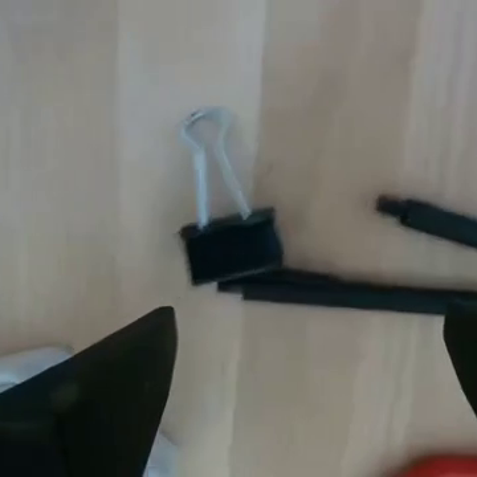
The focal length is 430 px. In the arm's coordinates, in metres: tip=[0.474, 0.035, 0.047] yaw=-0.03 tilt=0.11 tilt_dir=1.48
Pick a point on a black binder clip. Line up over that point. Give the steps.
Black binder clip: pixel (233, 247)
Going straight down, the gripper lands at: (296, 266)
Gap right in the image ≈ -0.021 m
Gap up in the image ≈ 0.008 m
Image right, in the arm's axes = (cos(yaw), sin(yaw)) = (cos(-0.03), sin(-0.03)) = (1.000, -0.030)
Image up, in the arm's axes = (-sin(yaw), cos(yaw)) = (0.030, 1.000)
Move = gap right × image right + gap up × image up = -0.021 × (1.000, -0.030) + 0.008 × (0.030, 1.000) = (-0.021, 0.009) m
Target = tip + move = (0.474, 0.035) + (-0.021, 0.009) = (0.453, 0.044) m
Length of the move = √((-0.021)² + 0.009²) = 0.023 m
Lined up already (within 0.02 m)? 0.023 ≥ 0.02, so no
